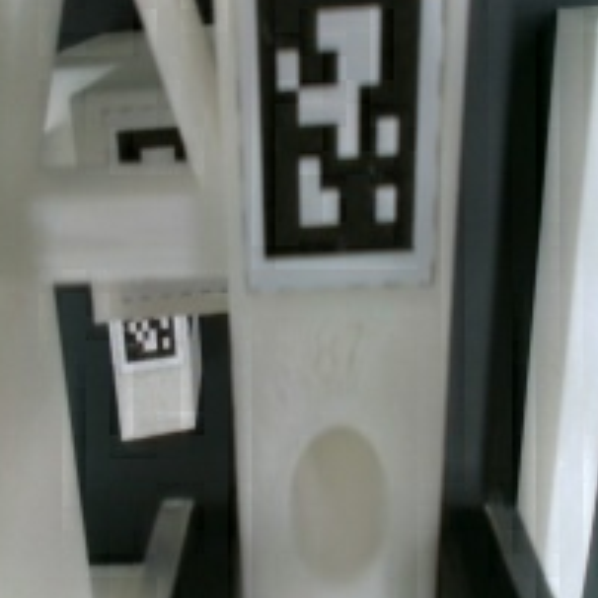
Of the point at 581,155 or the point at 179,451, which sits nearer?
the point at 581,155

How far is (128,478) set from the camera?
239 mm

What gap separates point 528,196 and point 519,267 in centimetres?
1.9

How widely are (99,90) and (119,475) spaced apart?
0.158 m

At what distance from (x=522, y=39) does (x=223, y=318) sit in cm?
14.8

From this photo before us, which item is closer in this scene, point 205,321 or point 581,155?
point 581,155

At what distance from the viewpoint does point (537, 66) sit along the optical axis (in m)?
0.197

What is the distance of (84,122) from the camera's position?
0.353 ft

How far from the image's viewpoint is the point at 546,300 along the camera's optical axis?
0.208 metres

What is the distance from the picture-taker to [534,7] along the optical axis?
7.58 inches

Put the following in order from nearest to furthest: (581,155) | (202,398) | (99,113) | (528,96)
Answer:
(99,113), (581,155), (528,96), (202,398)

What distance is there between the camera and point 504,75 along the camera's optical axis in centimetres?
19.8

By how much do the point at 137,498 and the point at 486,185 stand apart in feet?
0.625

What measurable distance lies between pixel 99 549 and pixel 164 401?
0.278ft

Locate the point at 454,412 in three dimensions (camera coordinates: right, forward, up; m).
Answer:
(0.077, 0.232, -0.032)

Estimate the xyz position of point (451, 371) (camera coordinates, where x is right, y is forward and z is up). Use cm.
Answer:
(7.4, 22.8, -2.0)

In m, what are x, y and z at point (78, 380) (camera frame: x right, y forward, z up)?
(-0.107, 0.228, -0.022)

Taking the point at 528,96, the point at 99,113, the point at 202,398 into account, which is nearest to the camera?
the point at 99,113

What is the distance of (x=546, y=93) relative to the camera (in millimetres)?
200

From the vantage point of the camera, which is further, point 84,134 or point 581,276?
point 581,276

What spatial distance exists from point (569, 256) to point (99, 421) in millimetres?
217

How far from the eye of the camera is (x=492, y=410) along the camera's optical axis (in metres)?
0.232

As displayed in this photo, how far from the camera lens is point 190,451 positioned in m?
0.237
